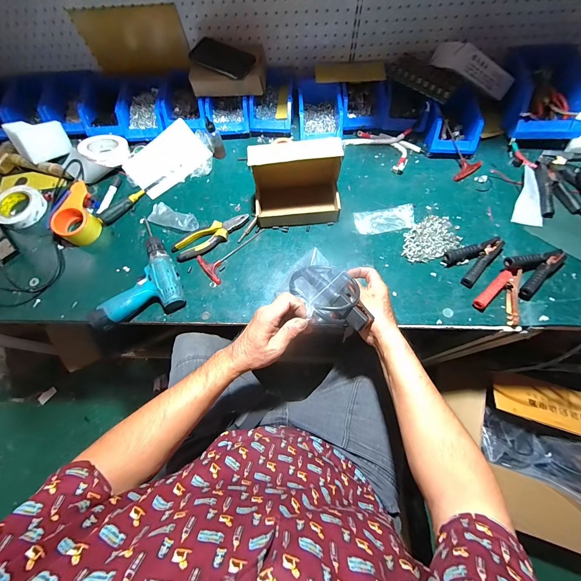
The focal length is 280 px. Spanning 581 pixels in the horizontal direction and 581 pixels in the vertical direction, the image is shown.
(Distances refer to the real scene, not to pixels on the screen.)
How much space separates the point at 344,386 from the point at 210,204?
22.21 inches

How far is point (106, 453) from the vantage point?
0.34m

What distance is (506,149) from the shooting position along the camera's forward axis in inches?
28.98

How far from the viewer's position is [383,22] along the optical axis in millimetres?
691

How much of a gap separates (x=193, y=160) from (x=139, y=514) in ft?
2.56

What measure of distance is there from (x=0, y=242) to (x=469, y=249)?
112.9 centimetres

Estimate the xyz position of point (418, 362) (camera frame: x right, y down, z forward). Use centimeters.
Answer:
(18.9, 10.7, 41.1)

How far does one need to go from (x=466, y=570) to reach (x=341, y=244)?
561mm

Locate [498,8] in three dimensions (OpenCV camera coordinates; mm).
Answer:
(493, -671, 660)

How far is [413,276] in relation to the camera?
2.075 ft

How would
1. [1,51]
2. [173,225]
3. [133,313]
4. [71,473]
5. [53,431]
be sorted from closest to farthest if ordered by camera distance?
[71,473], [133,313], [173,225], [1,51], [53,431]

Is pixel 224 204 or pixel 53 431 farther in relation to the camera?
pixel 53 431

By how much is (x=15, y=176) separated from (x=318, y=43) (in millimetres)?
922

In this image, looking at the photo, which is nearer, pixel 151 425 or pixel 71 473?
pixel 71 473

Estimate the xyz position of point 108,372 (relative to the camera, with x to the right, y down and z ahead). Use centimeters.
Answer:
(-83.3, 37.6, 127.3)

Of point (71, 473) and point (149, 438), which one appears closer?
point (71, 473)

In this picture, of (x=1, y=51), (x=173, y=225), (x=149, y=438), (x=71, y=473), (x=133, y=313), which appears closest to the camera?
(x=71, y=473)

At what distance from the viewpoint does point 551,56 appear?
719mm

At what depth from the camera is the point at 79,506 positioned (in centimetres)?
27.3

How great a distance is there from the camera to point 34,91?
78.5cm

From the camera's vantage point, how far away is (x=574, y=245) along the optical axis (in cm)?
62.7

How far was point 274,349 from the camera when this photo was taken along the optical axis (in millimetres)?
406

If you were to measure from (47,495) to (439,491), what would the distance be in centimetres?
42.6
